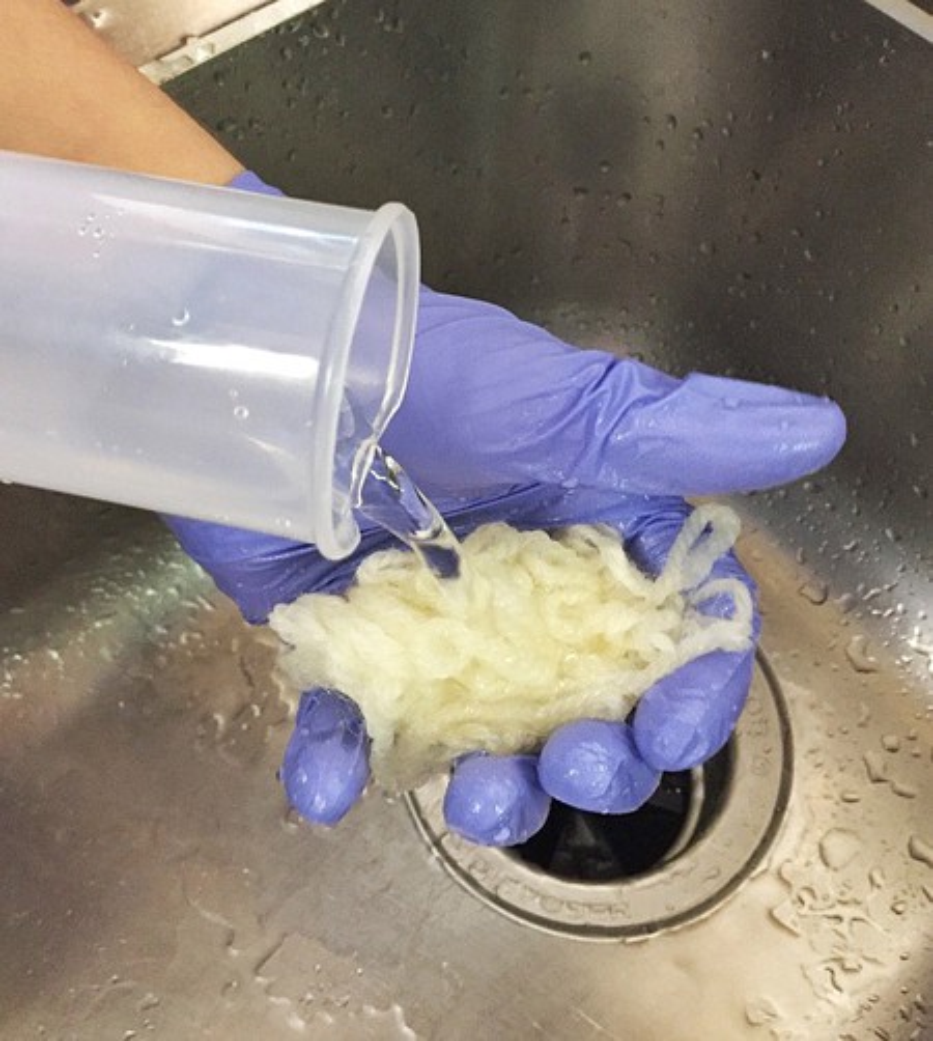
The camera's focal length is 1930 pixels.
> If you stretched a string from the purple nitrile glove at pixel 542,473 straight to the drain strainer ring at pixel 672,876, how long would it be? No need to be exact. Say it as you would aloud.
Thirteen centimetres
